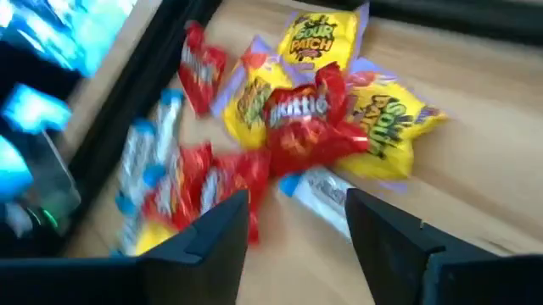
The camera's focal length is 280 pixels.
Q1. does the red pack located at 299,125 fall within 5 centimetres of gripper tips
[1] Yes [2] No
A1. 2

